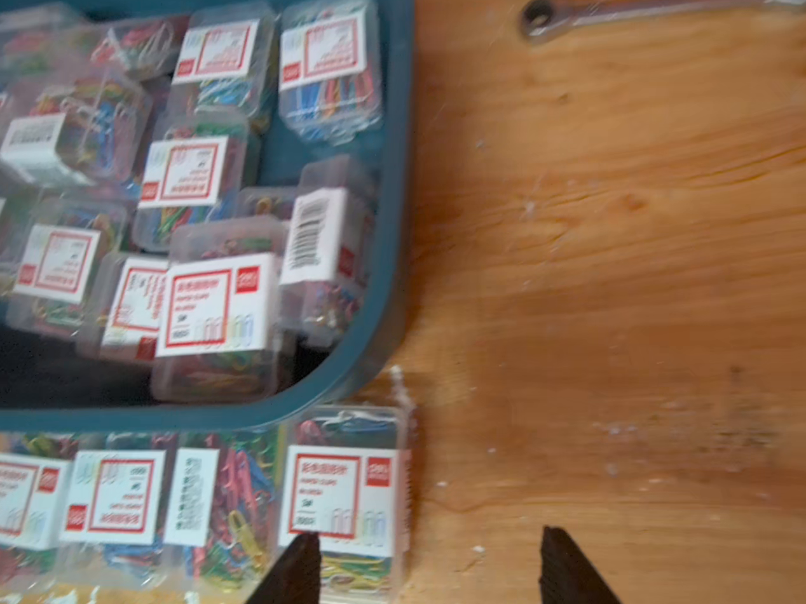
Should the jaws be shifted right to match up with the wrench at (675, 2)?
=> Yes.
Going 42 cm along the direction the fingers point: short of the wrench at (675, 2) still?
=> No.
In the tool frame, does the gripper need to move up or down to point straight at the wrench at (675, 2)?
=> Up.
